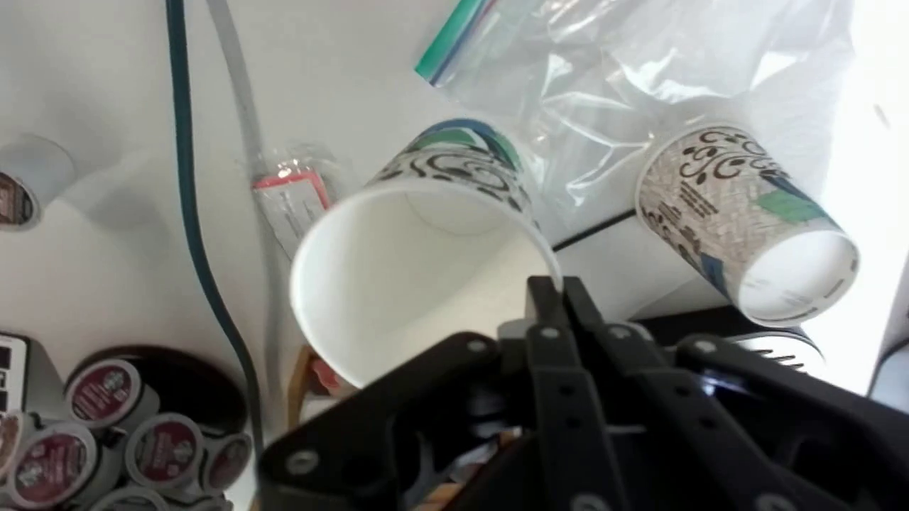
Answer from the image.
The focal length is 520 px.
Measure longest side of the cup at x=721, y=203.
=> About 13.0 cm.
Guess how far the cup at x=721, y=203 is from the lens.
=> About 28.0 cm.
